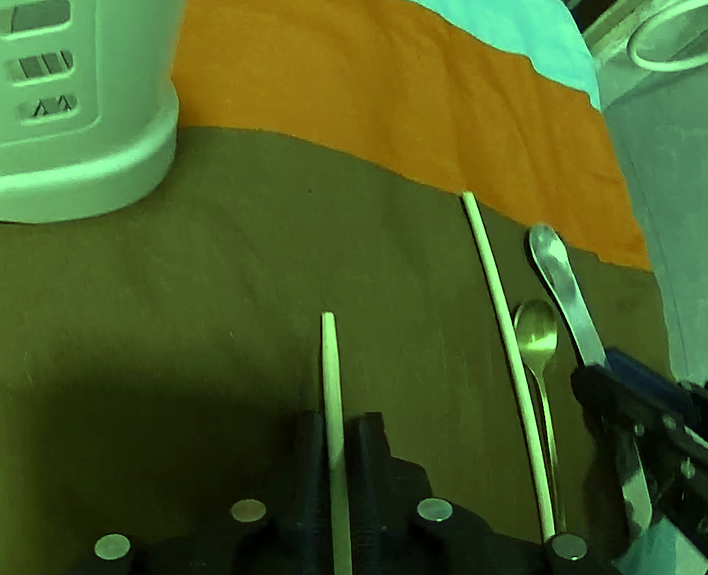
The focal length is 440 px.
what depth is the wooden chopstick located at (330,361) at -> Around 5 in.
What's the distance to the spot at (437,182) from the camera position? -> Around 7 in.
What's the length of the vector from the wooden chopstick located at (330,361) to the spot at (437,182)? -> Around 4 in.
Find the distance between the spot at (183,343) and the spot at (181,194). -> Around 2 in.
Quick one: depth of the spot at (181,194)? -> Around 5 in.
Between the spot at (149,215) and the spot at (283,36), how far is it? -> Around 4 in.
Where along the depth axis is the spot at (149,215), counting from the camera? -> Around 5 in.
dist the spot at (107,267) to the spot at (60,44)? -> Around 3 in.
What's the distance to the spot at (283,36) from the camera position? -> Around 7 in.
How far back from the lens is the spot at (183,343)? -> Around 4 in.
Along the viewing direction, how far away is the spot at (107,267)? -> Around 4 in.
